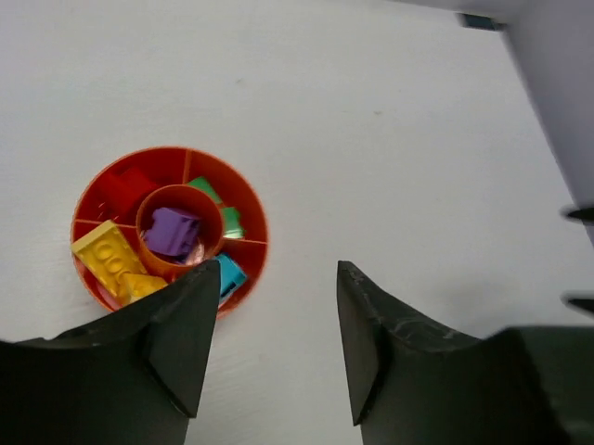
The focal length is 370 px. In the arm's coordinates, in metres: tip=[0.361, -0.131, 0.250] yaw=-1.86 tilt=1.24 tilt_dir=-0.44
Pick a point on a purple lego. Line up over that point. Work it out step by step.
Purple lego: pixel (172, 235)
Where the gripper would land: (191, 314)
Gap right in the image ≈ -0.033 m
Gap up in the image ≈ 0.045 m
Image right, in the arm's axes = (cos(yaw), sin(yaw)) = (cos(-1.86), sin(-1.86)) = (-0.285, -0.958)
Image up, in the arm's axes = (-sin(yaw), cos(yaw)) = (0.958, -0.285)
Move = gap right · image right + gap up · image up = -0.033 · (-0.285, -0.958) + 0.045 · (0.958, -0.285) = (0.053, 0.019) m
New position = tip + move = (0.361, -0.131) + (0.053, 0.019) = (0.414, -0.112) m
Distance to move = √(0.053² + 0.019²) = 0.056 m
Lined up before moving (within 0.02 m)? 0.056 ≥ 0.02, so no
